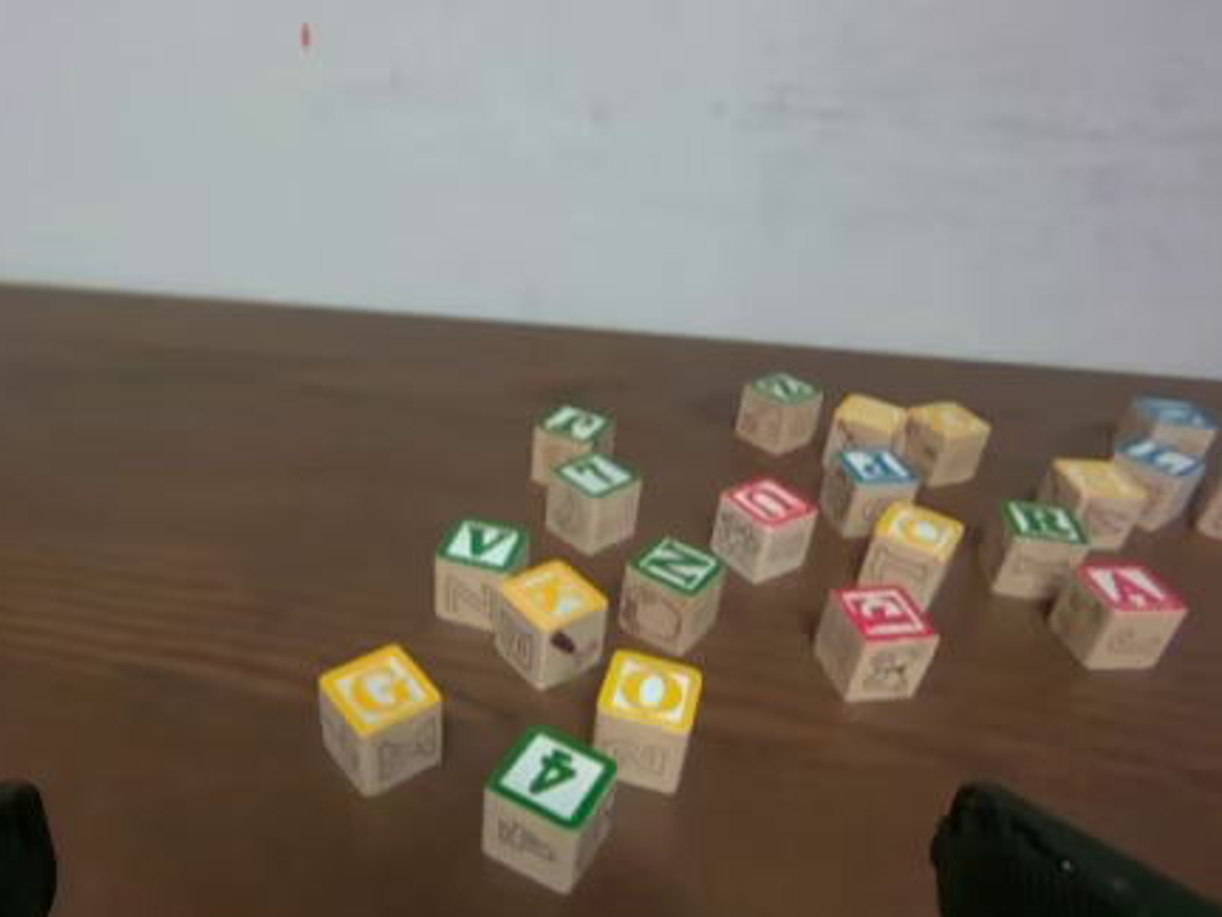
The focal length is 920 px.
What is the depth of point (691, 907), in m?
0.266
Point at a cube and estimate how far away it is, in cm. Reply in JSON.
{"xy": [1118, 609], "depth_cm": 33.7}
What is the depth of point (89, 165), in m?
0.596
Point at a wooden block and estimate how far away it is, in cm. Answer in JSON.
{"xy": [640, 717], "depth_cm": 28.7}
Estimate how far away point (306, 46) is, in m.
0.539
